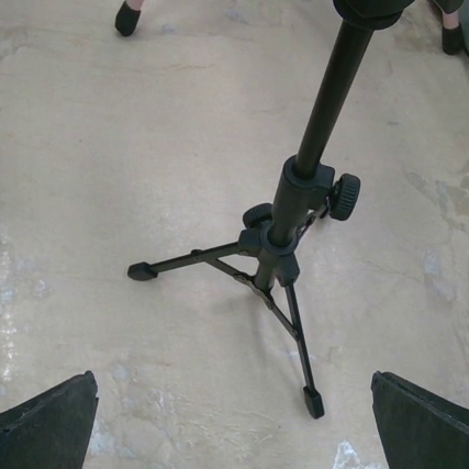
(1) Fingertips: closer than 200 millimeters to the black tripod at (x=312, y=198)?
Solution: Yes.
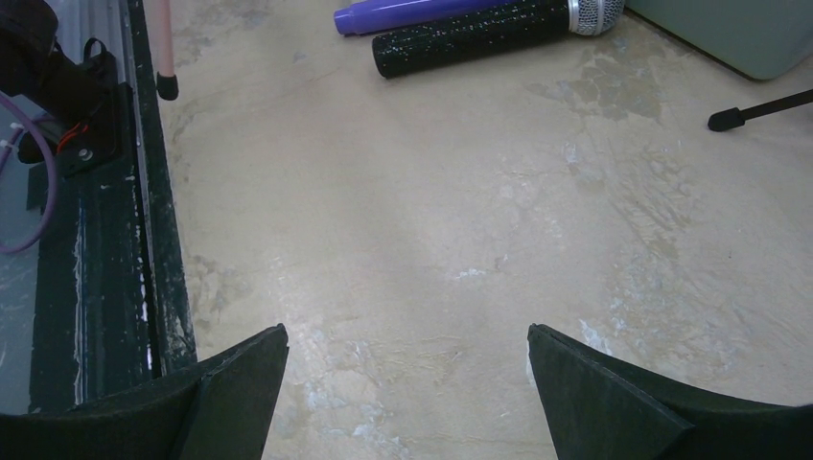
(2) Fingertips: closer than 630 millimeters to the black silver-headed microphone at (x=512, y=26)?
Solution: Yes.
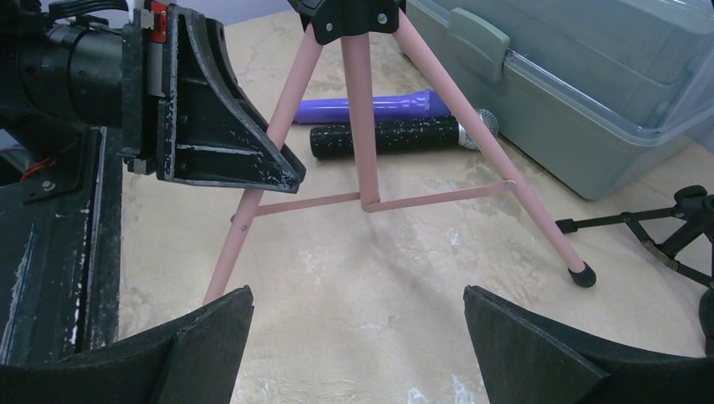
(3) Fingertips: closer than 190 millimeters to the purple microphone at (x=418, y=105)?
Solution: No.
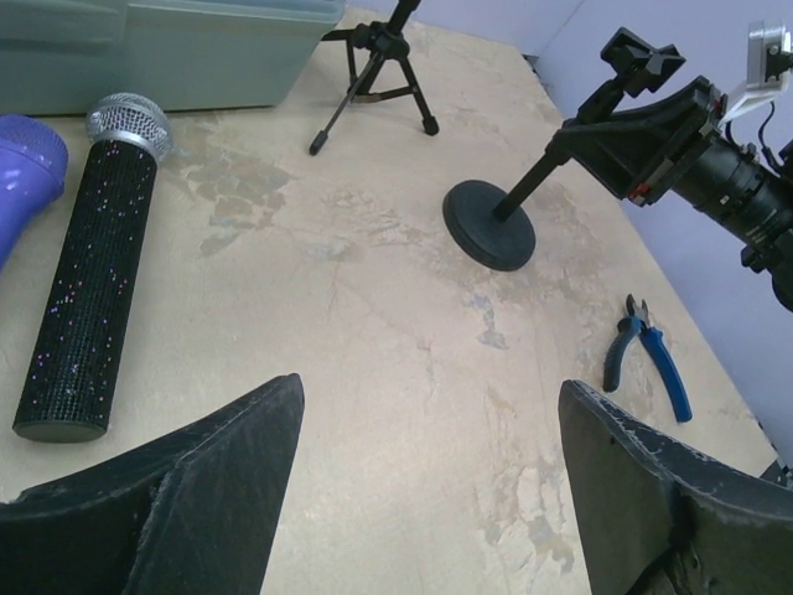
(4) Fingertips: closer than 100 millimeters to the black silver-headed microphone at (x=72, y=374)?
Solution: No.
